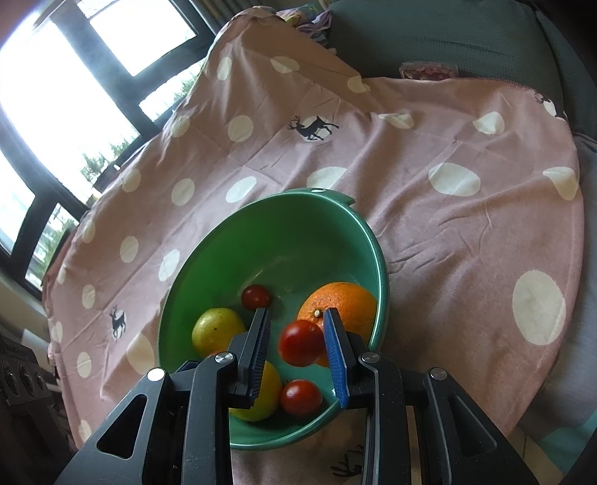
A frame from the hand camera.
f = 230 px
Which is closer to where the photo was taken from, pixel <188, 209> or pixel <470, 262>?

pixel <470, 262>

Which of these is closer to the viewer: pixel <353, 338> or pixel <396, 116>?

pixel <353, 338>

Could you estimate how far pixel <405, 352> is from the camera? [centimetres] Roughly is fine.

15

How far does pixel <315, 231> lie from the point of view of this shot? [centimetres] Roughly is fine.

21

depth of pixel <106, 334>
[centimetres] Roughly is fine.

38

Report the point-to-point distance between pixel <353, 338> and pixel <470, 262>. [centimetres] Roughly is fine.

15

